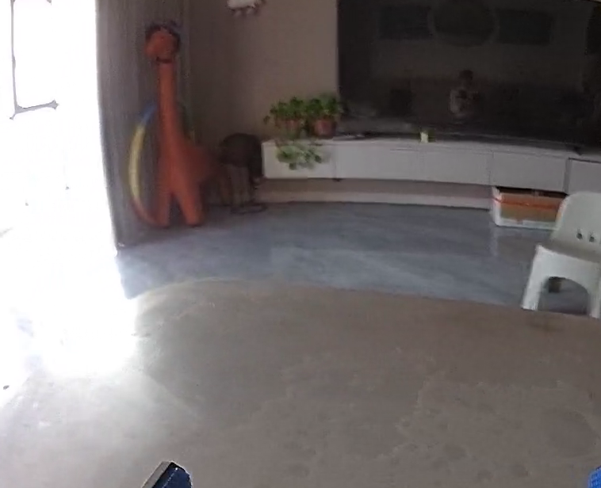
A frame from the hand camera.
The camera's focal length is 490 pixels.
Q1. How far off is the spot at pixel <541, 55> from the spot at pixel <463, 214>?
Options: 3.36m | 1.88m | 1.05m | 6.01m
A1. 1.05m

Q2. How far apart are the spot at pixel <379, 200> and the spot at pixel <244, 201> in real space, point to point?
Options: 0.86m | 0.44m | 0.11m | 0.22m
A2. 0.86m

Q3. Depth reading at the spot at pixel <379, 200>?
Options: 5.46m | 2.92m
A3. 2.92m

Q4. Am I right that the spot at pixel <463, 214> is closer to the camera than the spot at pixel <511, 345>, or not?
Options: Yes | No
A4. No

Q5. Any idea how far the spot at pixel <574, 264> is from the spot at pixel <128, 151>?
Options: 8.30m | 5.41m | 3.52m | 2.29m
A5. 2.29m

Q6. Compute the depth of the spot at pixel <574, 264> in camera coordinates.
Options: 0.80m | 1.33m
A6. 1.33m

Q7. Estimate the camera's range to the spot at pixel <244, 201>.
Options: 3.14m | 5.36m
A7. 3.14m

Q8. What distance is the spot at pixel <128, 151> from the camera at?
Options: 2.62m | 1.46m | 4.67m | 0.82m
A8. 2.62m

